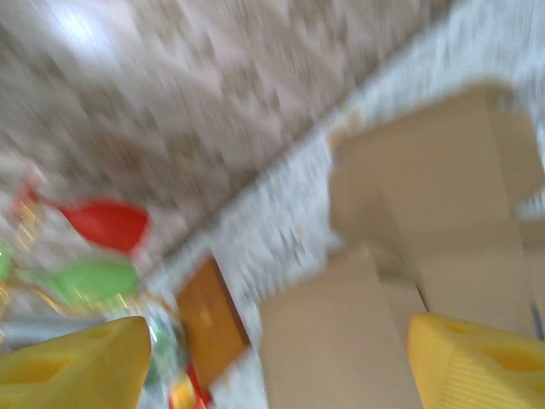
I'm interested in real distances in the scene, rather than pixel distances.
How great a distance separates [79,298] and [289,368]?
0.309 metres

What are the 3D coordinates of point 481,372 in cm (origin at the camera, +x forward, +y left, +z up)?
(6.1, -3.8, -3.1)

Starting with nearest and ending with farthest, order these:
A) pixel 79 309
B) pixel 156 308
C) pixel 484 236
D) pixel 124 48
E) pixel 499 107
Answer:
pixel 484 236
pixel 499 107
pixel 124 48
pixel 79 309
pixel 156 308

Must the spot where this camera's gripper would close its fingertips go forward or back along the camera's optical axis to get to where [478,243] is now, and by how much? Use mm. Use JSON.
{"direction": "forward", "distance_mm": 255}

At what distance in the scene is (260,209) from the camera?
0.616 metres

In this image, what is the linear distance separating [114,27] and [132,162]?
214 mm

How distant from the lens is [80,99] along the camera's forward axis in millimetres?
450

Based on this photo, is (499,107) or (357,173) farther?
(357,173)

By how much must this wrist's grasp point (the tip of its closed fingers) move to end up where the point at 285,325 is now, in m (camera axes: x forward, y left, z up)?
(0.393, -0.014, -0.141)

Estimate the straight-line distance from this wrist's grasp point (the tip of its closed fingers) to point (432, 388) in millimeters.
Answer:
40

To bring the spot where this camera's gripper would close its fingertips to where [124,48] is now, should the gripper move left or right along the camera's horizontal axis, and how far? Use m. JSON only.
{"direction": "left", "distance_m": 0.191}

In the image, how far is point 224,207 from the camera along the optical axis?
27.25 inches

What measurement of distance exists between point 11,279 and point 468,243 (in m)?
0.531

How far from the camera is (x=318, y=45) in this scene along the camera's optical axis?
0.483m

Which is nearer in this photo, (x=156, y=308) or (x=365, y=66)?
(x=365, y=66)

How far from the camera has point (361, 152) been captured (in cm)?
49.3

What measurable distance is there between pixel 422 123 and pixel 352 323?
27.8 cm

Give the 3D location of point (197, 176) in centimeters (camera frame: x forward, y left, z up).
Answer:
(61.2, 14.3, 5.0)

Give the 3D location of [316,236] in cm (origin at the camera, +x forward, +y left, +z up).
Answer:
(50.9, -6.3, -4.9)

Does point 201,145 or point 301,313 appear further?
point 201,145

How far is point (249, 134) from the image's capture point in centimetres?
57.0

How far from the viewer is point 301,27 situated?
0.457m

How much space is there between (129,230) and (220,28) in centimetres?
31.7

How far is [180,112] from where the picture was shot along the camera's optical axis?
506mm

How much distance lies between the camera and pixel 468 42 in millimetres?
445

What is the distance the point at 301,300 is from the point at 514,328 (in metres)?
0.254

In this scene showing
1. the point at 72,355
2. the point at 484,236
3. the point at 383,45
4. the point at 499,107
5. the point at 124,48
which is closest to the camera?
the point at 72,355
